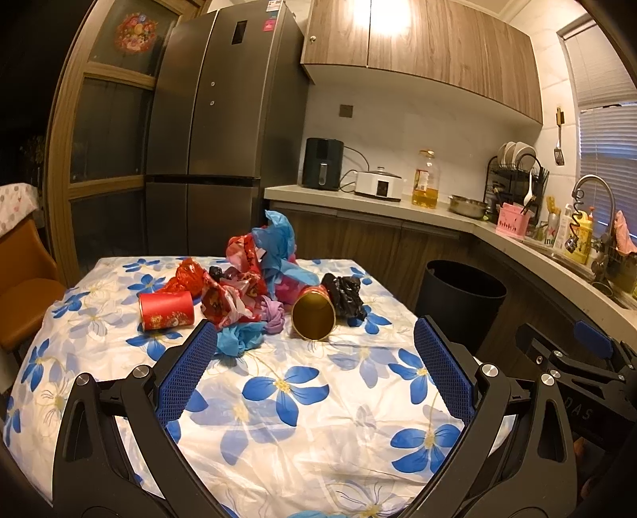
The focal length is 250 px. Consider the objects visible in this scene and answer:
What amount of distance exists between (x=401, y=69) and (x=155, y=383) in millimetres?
1461

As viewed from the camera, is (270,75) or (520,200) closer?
(270,75)

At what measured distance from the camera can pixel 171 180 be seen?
1.04 metres

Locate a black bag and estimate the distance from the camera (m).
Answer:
(344, 295), 0.389 m

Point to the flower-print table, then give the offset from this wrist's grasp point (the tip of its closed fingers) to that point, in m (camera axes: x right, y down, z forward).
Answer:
(303, 403), offset (-0.015, 0.141, 0.116)

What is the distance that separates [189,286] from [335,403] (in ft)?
1.02

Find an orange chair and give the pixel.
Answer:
[24,295]

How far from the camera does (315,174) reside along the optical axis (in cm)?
129.8

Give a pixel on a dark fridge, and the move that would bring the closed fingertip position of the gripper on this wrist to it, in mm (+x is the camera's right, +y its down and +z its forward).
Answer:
(223, 128), offset (-403, -582, 772)

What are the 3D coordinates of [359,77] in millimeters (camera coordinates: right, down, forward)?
(261, -1056, 1157)

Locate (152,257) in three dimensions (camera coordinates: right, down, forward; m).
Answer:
(-0.448, 0.009, 0.556)

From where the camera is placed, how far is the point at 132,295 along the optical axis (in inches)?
14.31

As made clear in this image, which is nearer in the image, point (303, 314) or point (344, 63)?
point (303, 314)

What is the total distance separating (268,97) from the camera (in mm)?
870

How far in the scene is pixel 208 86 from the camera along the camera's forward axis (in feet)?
2.79

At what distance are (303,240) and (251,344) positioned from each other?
84.9 cm

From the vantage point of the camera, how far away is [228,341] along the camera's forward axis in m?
0.28

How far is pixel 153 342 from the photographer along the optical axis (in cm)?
27.1

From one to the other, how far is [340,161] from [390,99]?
59.2 centimetres

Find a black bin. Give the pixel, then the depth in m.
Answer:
[460,303], 0.427 m

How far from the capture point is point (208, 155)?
953mm

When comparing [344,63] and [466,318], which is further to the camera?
[344,63]
